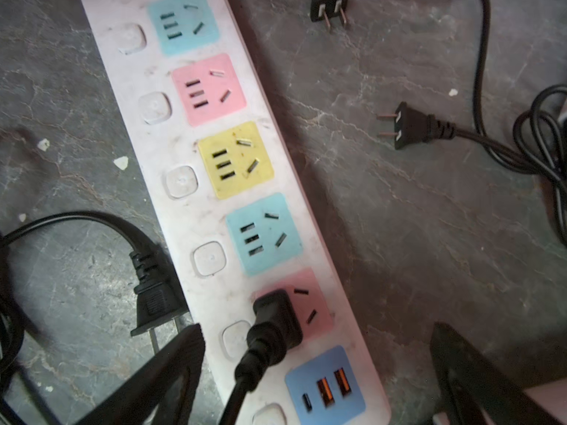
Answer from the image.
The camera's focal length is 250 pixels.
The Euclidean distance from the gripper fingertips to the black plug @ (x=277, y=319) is 28mm.
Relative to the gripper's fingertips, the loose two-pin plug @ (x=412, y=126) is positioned 63mm right, 54mm up and 108mm forward.
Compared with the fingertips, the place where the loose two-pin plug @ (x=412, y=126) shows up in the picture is higher.
